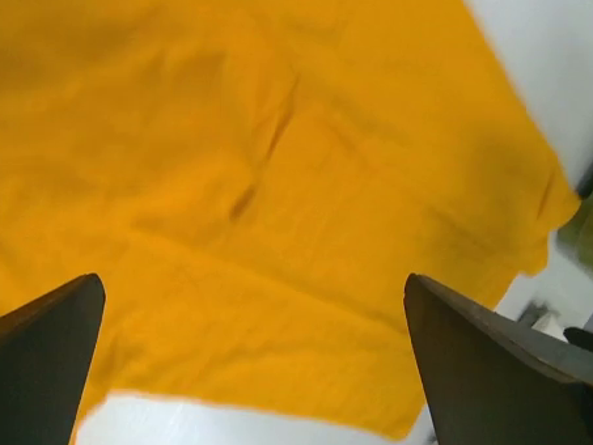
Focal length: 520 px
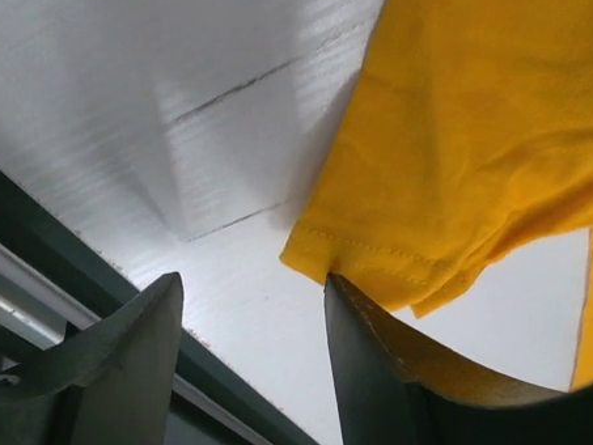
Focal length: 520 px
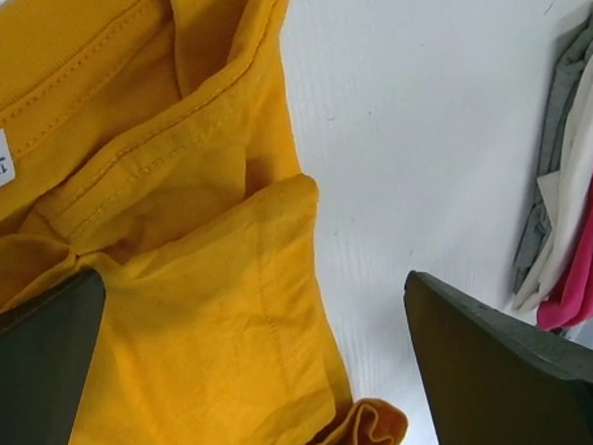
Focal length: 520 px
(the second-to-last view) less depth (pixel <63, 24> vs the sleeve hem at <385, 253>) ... pixel <63, 24>
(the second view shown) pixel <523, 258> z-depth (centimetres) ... 20
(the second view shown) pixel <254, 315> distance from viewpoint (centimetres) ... 19
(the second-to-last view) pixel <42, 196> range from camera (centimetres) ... 14
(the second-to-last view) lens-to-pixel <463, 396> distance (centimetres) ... 6
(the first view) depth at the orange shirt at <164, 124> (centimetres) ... 24
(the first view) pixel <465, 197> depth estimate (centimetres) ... 44
